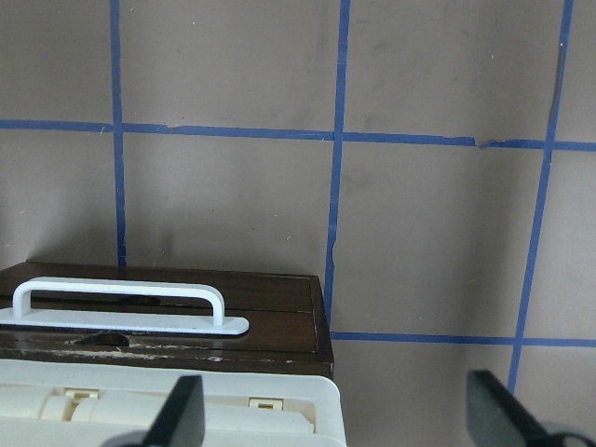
The distance from the camera to the spot at pixel 322,148 is 48.2 centimeters.
The distance from the camera to the spot at pixel 517,413 is 11.4 centimeters.
The distance from the camera to the spot at pixel 47,145 is 47.9 centimeters.
The distance from the camera to the spot at pixel 583,142 is 48.3 centimeters.
The distance from the camera to the spot at pixel 234,340 is 33.6 centimeters.
The distance from the camera to the spot at pixel 124,389 is 28.0 centimeters.
distance from the spot at pixel 583,142 to the spot at pixel 234,340 is roughly 43.8 centimeters
